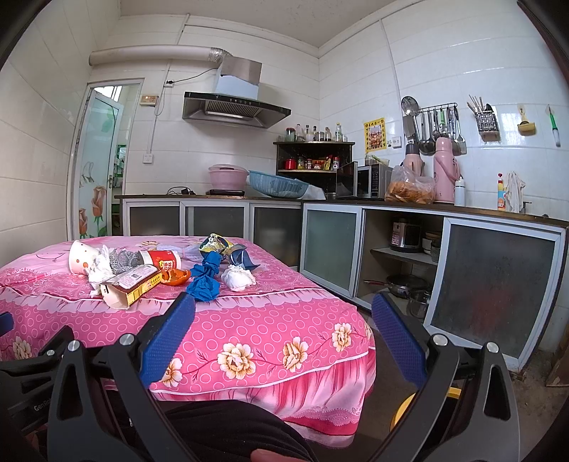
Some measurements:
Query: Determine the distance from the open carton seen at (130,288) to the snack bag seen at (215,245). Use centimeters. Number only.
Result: 30.2
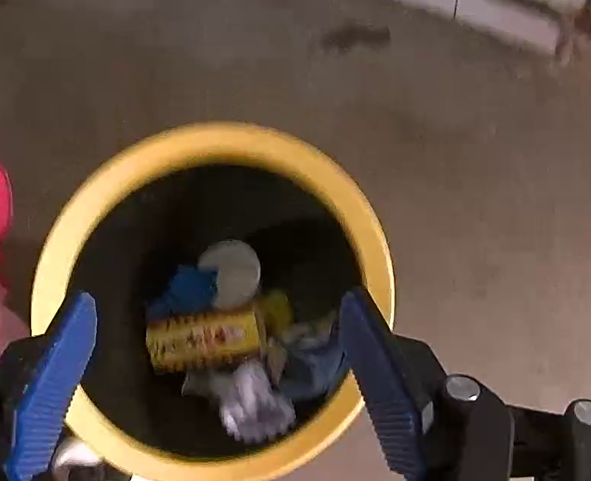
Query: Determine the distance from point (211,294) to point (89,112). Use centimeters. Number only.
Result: 44.7
